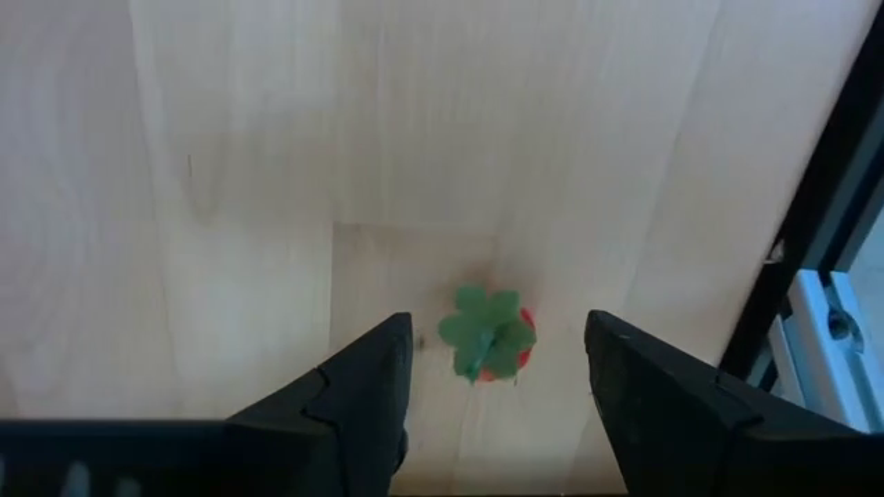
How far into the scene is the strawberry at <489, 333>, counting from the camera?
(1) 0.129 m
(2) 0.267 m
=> 1
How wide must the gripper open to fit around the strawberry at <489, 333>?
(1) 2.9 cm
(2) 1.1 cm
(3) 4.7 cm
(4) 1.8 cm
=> 1
